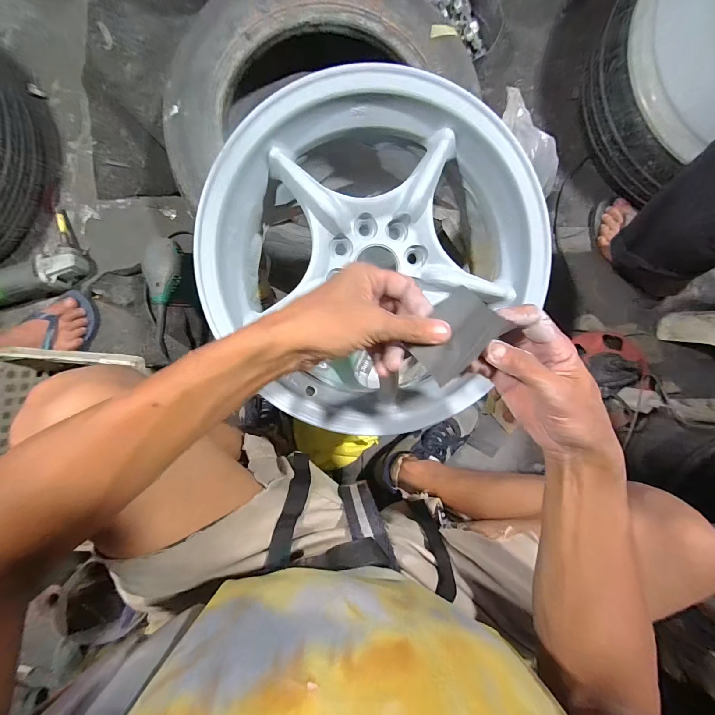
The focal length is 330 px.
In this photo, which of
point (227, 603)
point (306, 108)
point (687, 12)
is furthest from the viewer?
point (687, 12)

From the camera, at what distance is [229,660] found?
0.672 ft

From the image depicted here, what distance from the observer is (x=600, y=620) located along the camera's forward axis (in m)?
0.27

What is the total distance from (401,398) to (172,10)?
940 millimetres

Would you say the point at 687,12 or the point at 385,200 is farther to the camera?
the point at 687,12

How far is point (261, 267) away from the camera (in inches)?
20.87

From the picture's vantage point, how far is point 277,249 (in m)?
0.54

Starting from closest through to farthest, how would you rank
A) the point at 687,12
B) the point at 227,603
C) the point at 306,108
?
the point at 227,603 → the point at 306,108 → the point at 687,12

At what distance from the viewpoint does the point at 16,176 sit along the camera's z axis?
623 mm

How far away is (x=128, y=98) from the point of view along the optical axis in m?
0.69

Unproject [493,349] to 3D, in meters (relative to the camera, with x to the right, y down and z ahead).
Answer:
(0.110, -0.007, 0.266)

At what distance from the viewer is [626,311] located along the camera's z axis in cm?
72.1

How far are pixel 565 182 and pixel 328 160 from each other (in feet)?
1.91

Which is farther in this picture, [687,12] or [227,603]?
[687,12]

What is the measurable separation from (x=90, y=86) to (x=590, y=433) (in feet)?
3.56

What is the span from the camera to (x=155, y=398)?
21.1 centimetres

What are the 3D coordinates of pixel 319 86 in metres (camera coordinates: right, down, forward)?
(-0.040, -0.287, 0.346)

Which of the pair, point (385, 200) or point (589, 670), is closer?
point (589, 670)

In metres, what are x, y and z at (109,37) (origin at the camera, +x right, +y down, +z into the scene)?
(-0.526, -0.678, 0.693)

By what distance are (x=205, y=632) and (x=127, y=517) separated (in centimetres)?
11.4

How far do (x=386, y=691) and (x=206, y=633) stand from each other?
0.12 metres

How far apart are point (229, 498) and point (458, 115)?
0.50m

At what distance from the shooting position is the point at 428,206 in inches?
15.14
